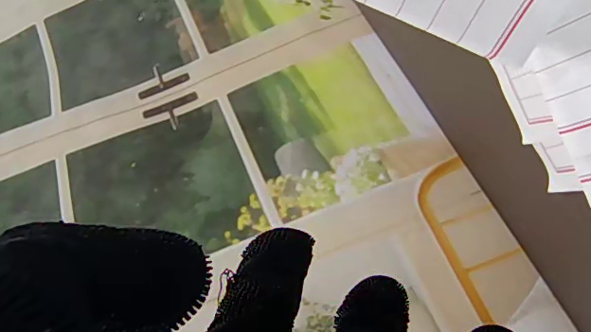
How far away does the surface at (119, 134) sit from the point where this was shot? (in metres) -> 0.631 meters
Depth of the surface at (418, 75) from the viewer? (in metres) -> 0.590 meters
Does the surface at (287, 105) sit beyond the 0.3 meters mark from the camera? Write 1 for yes and 0 for no. -> 1
